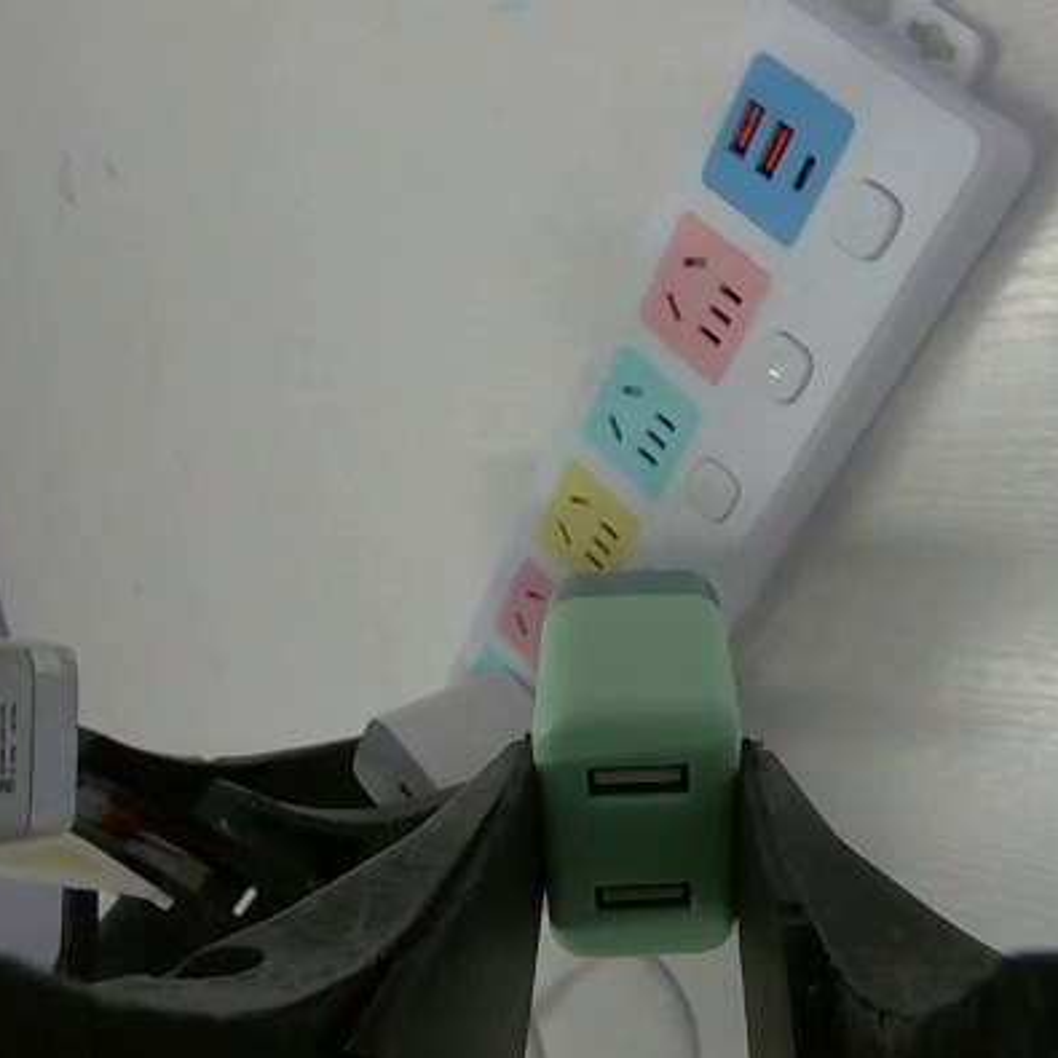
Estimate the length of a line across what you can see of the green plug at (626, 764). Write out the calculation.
Actual size ≈ 2.6 cm
Endpoints: (534, 764), (740, 764)
Size in pixels = 740 − 534 = 206 px
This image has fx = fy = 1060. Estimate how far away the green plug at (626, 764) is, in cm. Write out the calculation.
Distance = focal length × actual size / size in pixels = 1060 × 2.6 / 206 = 13.4 cm
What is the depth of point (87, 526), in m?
0.621
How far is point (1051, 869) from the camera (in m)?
0.298
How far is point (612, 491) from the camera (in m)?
0.319
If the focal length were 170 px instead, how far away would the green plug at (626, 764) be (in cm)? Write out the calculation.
Distance = focal length × actual size / size in pixels = 170 × 2.6 / 206 = 2.1 cm
